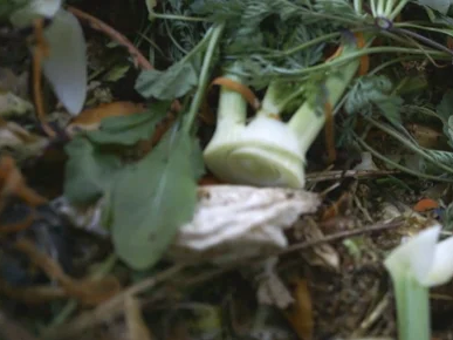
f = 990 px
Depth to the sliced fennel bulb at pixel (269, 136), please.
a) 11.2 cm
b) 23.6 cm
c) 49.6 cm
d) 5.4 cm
c) 49.6 cm
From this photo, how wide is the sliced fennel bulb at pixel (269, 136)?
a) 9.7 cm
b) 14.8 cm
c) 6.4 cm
c) 6.4 cm
